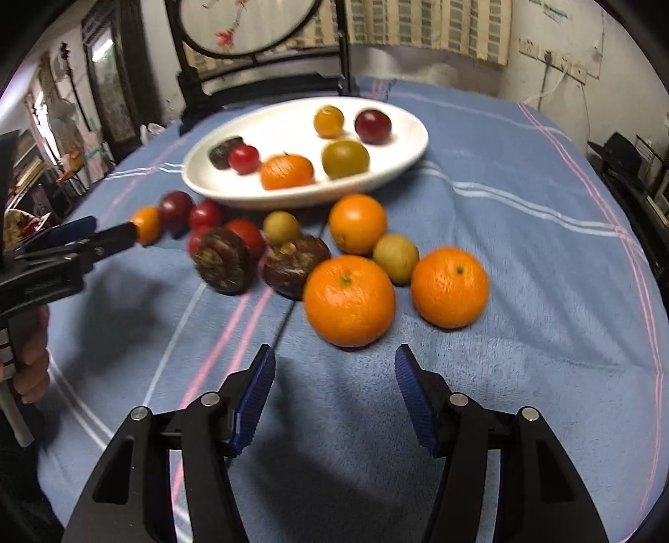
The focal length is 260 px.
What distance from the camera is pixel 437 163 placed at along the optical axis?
23.5 centimetres

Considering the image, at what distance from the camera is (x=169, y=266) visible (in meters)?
0.182

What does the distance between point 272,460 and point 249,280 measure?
11.0cm

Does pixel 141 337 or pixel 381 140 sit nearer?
pixel 141 337

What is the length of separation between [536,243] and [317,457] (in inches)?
8.53

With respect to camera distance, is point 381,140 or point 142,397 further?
point 381,140

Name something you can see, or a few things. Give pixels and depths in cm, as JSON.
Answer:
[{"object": "large orange", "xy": [349, 301], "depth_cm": 11.2}, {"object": "white oval plate", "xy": [200, 176], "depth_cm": 22.3}]

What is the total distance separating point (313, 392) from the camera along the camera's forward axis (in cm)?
12.1

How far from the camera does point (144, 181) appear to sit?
0.292m

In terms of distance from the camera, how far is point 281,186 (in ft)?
0.591

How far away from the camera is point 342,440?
0.345 feet

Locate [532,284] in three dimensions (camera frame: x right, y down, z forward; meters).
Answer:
(0.137, 0.000, 0.141)

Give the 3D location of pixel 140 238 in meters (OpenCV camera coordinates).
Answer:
(-0.185, -0.043, 0.190)

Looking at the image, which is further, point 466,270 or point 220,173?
point 220,173

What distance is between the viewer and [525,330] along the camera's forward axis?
12.4 cm

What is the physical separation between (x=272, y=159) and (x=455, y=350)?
18.4 centimetres

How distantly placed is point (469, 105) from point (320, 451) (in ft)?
1.880

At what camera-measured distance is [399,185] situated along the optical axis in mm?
207
